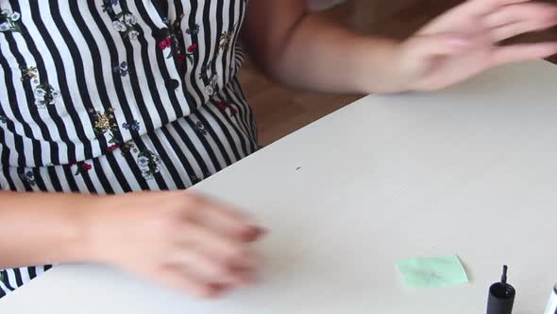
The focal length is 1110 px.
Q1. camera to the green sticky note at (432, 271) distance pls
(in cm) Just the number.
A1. 95.7

